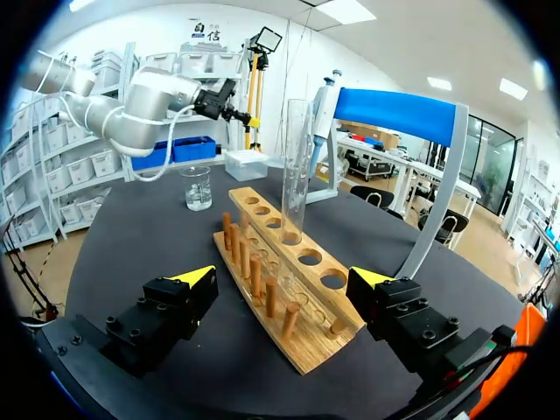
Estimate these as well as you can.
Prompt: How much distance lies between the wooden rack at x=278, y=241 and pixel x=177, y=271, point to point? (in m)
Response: 0.16 m.

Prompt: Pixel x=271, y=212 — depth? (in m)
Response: 0.22 m.

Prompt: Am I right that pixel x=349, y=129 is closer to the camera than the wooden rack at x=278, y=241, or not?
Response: No.

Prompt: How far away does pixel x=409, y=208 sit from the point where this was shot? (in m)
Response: 1.99 m.

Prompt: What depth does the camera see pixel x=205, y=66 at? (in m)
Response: 1.28 m.

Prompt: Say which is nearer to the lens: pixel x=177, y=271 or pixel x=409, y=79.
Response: Pixel x=177, y=271.

